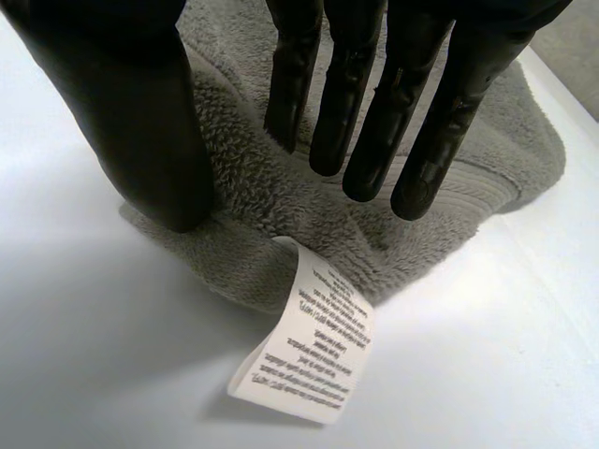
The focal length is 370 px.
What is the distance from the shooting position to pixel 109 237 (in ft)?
0.461

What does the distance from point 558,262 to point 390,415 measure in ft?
0.550

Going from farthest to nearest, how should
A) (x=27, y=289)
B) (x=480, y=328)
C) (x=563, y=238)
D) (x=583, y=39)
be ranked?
(x=583, y=39) → (x=563, y=238) → (x=480, y=328) → (x=27, y=289)

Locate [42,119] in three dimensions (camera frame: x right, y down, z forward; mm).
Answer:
(-111, -45, 160)

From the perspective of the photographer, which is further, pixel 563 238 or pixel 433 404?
pixel 563 238

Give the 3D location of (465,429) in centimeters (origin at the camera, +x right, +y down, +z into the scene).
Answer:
(6.8, 8.4, 14.6)

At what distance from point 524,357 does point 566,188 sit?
0.700ft

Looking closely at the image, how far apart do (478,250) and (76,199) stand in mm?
196

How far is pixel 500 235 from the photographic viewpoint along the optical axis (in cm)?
21.5

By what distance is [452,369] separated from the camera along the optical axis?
159mm

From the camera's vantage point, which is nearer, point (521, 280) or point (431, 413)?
point (431, 413)

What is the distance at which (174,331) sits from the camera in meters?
0.130

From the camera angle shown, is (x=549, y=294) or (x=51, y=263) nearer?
(x=51, y=263)

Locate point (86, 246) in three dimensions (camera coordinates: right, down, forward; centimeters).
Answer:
(-7.8, 0.9, 13.6)

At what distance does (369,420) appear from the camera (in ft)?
0.441

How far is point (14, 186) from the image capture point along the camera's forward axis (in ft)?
0.460

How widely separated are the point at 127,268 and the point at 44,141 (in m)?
0.070

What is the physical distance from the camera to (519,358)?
176mm

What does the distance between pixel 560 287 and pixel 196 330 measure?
0.212m

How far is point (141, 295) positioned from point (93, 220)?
0.037 meters

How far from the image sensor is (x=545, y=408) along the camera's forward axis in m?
0.167

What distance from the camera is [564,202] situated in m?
0.298

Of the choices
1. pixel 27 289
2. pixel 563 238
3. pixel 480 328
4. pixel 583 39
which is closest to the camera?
pixel 27 289
